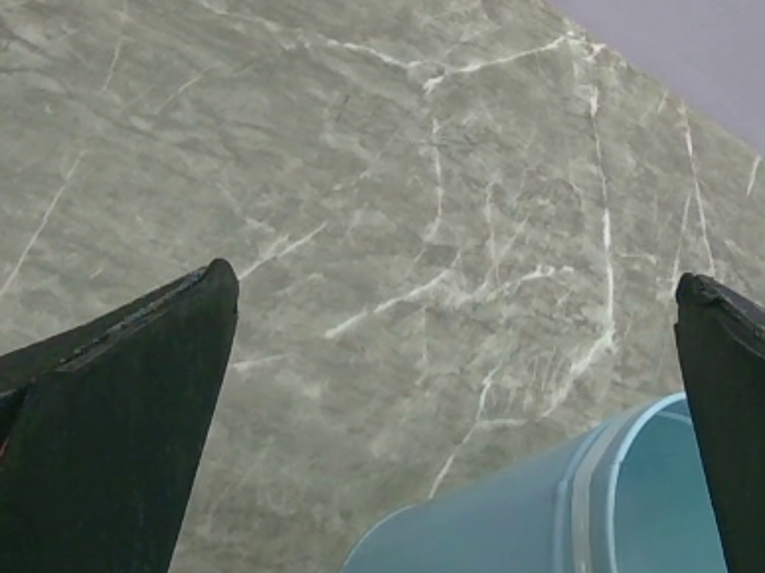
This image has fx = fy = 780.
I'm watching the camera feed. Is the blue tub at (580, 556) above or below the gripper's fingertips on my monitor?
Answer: below
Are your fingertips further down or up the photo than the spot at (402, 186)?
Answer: down
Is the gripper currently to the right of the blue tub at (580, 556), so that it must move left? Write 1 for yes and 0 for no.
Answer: 0
